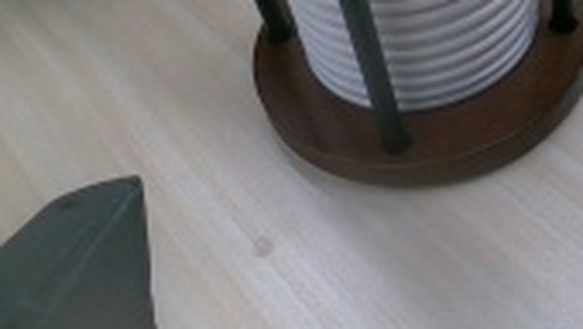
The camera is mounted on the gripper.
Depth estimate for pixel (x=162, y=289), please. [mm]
Around 217 millimetres.
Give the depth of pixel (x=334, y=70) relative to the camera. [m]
Maybe 0.215 metres.
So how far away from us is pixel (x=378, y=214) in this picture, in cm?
I'd estimate 21.1 centimetres.
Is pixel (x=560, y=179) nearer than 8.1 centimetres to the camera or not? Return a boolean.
False
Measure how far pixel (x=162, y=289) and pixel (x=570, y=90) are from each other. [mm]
It's about 129 millimetres.
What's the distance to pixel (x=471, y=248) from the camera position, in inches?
Roughly 7.7 inches.
